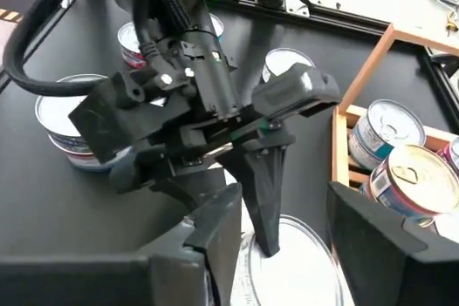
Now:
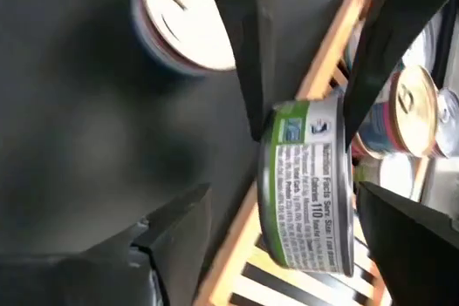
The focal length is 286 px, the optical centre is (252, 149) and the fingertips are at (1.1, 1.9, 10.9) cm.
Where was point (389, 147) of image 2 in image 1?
[422, 216]
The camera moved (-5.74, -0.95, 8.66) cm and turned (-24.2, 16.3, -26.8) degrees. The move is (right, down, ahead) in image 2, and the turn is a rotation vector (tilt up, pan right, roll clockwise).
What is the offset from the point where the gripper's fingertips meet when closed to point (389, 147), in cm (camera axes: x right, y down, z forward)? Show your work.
Match in image 1: (422, 216)
Lens distortion: small
With the camera's turn undone = (422, 216) rotated by (24.2, -16.3, 26.8) degrees = (308, 139)
Parallax in x = 308 - 389 = -81 px
Pixels from centre = 308 - 252 = 56 px
Depth = (focal length * move right - pixels from centre * move ahead) / parallax = (286 * (-5.74) - 56 * 8.66) / (-81) = (-1641.64 - 484.96) / (-81) = -2126.6 / (-81) = 26.3 cm
Right of the camera ≈ 12.7 cm
Down from the camera ≈ -0.1 cm
From the fingertips = (right, down, depth) - fingertips = (12.7, -0.1, 26.3) - (1.1, 1.9, 10.9) = (11.6, -2.0, 15.4) cm
Is that point where the fingertips would close? no
